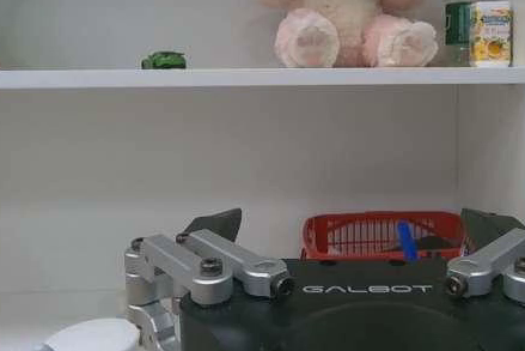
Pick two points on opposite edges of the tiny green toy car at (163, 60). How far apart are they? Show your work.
Real size ≈ 5.6 cm
Edge pixels: (142, 60), (184, 60)
Size in the image = 184 − 142 = 42 px
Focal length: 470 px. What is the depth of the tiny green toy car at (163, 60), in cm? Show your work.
Depth = focal length × real size ÷ size in the image = 470 × 5.6 ÷ 42 = 62.7 cm
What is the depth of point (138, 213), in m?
0.749
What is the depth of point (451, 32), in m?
0.626
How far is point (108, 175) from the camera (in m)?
0.742
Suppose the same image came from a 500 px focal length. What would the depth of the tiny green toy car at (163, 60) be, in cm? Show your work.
Depth = focal length × real size ÷ size in the image = 500 × 5.6 ÷ 42 = 66.7 cm
